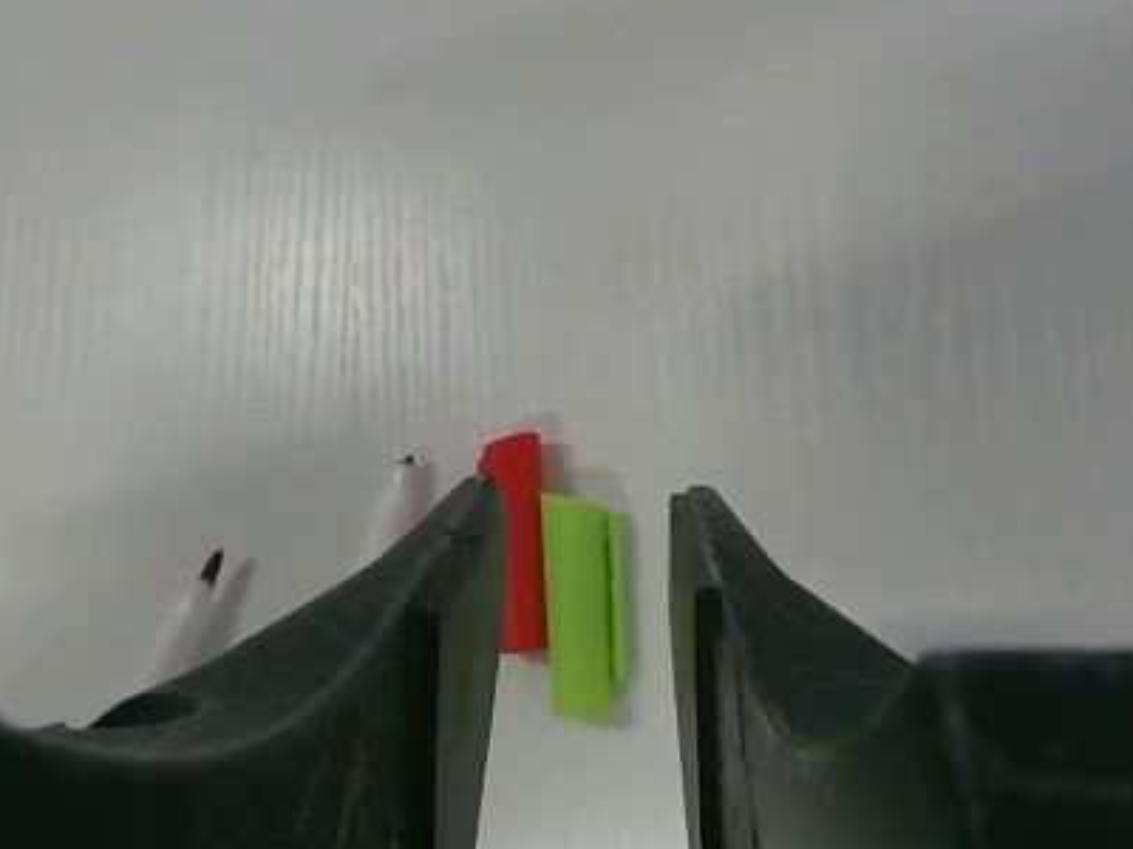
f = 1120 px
**Is the green cap at <587, 575> small enough across to fit a 3 centimeters opening? (Y/N)**
Y

**How far does the green cap at <587, 575> extend at its longest? Tell me briefly.**
Around 4.0 centimeters long.

